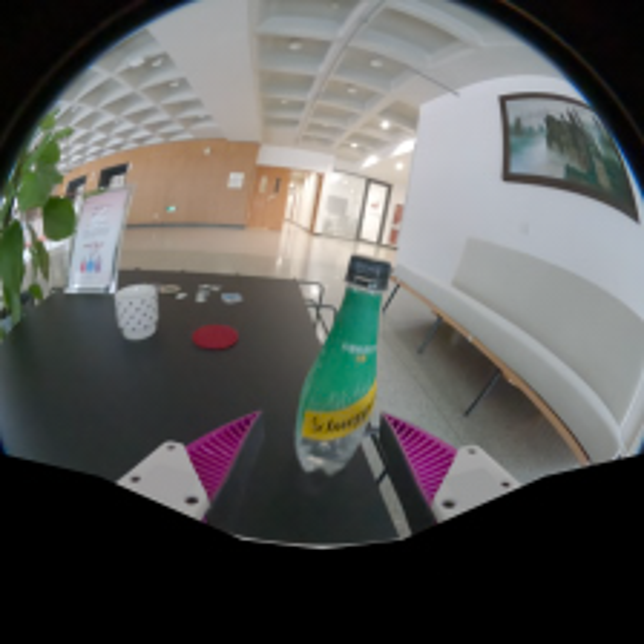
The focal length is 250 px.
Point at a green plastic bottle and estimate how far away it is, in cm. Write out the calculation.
Pixel: (346, 369)
Edge pixels: (318, 360), (376, 375)
Size in the image = sqrt((376 - 318)^2 + (375 - 360)^2) = 60 px
Actual size ≈ 4.7 cm
Distance = focal length * actual size / size in the image = 250 * 4.7 / 60 = 19.6 cm
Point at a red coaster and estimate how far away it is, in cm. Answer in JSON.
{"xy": [214, 337], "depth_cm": 44.3}
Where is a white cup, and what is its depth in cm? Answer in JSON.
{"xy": [136, 311], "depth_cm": 35.0}
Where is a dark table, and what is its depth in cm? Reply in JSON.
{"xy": [116, 389], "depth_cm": 25.2}
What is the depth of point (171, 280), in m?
0.697
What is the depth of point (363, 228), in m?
7.932
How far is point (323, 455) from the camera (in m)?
0.208
